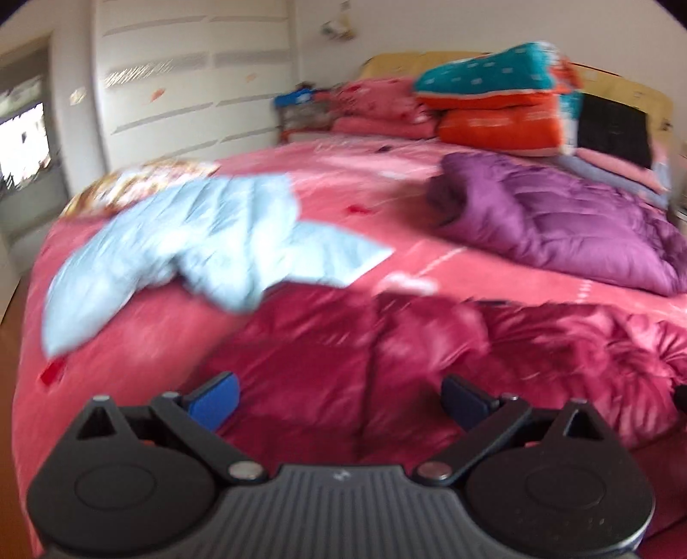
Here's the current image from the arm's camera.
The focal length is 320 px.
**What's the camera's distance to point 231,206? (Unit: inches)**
roughly 13.7 inches

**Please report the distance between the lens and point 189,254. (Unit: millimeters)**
roughly 253 millimeters

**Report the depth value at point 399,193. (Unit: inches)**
roughly 23.1 inches

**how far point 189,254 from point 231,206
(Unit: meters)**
roughly 0.119 meters

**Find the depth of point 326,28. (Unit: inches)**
roughly 63.6 inches

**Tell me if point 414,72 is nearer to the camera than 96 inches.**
yep

